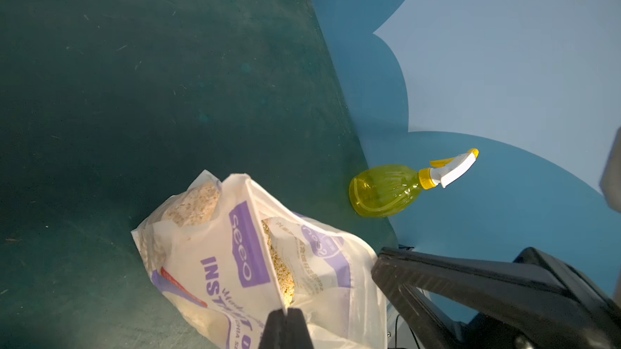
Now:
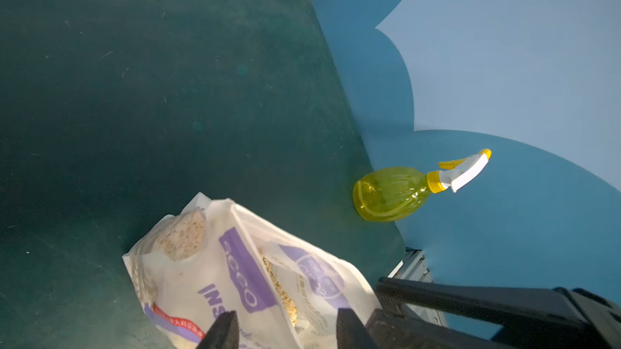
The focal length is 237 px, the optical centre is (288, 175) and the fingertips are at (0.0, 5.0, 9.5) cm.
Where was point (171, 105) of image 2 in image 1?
[180, 98]
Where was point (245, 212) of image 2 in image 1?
[257, 188]
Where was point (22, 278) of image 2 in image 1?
[41, 250]
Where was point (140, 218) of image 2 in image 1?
[149, 201]
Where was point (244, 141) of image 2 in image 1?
[246, 135]
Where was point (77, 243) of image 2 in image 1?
[92, 220]
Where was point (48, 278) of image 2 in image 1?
[65, 251]
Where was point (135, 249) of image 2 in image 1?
[144, 224]
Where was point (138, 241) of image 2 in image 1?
[146, 218]
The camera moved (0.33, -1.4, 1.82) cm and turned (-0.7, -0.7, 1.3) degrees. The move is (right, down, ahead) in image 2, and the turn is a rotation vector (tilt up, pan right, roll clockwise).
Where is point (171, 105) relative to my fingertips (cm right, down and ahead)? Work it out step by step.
Same point in image 1: (180, 98)
Lens distortion: small
With the camera's turn undone = (180, 98) rotated by (0.7, 0.7, -1.3) degrees = (181, 98)
Disparity in x = 181 - 171 = 10 px
Pixels from centre = 181 - 288 = -107 px
Depth = (focal length * move right - pixels from centre * move ahead) / disparity = (237 * 0.33 - (-107) * 1.82) / 10 = (78.21 - (-194.74)) / 10 = 272.95 / 10 = 27.3 cm
Right of the camera ~ -13.5 cm
Down from the camera ~ -7.6 cm
From the fingertips = (right, down, depth) - fingertips = (-13.5, -7.6, 27.3) - (0.0, 5.0, 9.5) = (-13.5, -12.6, 17.8) cm
Would the fingertips close on that exact spot? no
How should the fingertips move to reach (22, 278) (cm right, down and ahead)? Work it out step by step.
Same point in image 1: (41, 250)
Lens distortion: small
With the camera's turn undone = (41, 250) rotated by (0.7, 0.7, -1.3) degrees = (50, 251)
Disparity in x = 50 - 22 = 28 px
Pixels from centre = 50 - 288 = -238 px
Depth = (focal length * move right - pixels from centre * move ahead) / disparity = (237 * 0.33 - (-238) * 1.82) / 28 = (78.21 - (-433.16)) / 28 = 511.37 / 28 = 18.3 cm
Right of the camera ~ -20.7 cm
Down from the camera ~ 7.3 cm
From the fingertips = (right, down, depth) - fingertips = (-20.7, 7.3, 18.3) - (0.0, 5.0, 9.5) = (-20.7, 2.3, 8.8) cm
Would the fingertips close on that exact spot? no
